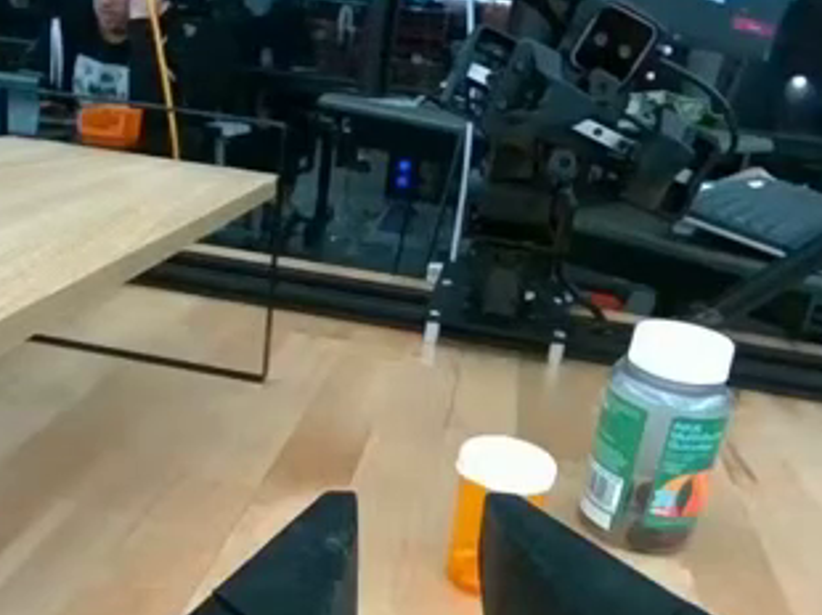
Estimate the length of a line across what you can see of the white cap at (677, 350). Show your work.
Actual size ≈ 5.2 cm
Edge pixels: (633, 340), (731, 364)
Size in the image = √((731 − 633)² + (364 − 340)²) = 101 px
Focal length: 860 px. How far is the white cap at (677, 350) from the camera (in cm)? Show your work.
Depth = focal length × actual size / size in the image = 860 × 5.2 / 101 = 44.3 cm
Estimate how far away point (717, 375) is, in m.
0.46
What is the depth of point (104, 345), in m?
0.69
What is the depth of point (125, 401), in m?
0.59
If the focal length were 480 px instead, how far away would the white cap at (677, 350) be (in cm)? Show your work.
Depth = focal length × actual size / size in the image = 480 × 5.2 / 101 = 24.7 cm
